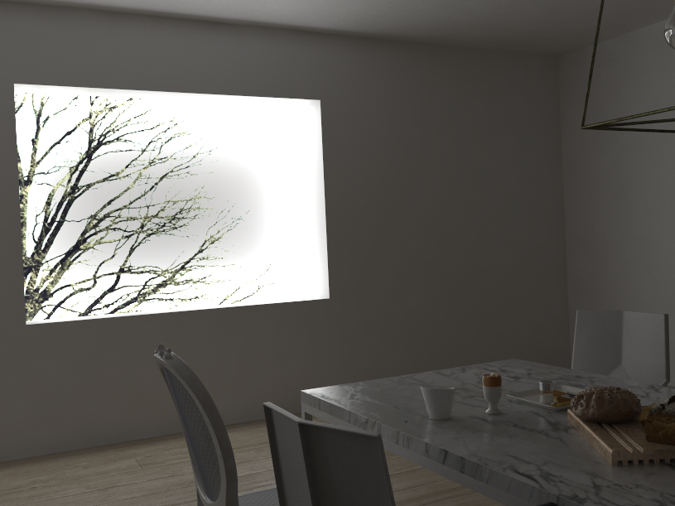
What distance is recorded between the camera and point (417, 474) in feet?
10.7

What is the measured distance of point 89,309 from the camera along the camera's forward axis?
4.43 m

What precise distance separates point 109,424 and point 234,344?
812 mm

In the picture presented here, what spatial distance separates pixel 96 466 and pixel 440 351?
7.77ft

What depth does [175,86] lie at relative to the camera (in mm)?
4248

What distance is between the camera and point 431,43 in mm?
5004

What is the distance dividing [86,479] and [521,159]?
142 inches

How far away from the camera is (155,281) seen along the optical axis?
4.60m

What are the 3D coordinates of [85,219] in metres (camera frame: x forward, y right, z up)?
(4.43, -1.50, 0.20)

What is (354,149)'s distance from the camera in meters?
4.75

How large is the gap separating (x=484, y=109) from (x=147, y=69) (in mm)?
2356

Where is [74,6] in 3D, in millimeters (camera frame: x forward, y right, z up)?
(3986, -1407, 1325)

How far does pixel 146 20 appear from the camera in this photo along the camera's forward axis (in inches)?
165

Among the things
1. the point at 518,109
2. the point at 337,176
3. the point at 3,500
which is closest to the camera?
the point at 3,500

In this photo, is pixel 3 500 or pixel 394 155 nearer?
pixel 3 500

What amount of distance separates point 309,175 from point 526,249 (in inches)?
66.8

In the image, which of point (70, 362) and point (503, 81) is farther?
point (503, 81)

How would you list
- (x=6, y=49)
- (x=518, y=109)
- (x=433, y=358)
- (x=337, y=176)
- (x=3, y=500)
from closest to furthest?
1. (x=3, y=500)
2. (x=6, y=49)
3. (x=337, y=176)
4. (x=433, y=358)
5. (x=518, y=109)

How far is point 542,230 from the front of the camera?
544 centimetres

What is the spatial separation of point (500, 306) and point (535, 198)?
857 millimetres

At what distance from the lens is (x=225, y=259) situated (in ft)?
15.7

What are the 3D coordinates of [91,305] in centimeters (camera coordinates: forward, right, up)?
(444, -146, -31)

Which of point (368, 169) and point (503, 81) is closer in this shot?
point (368, 169)
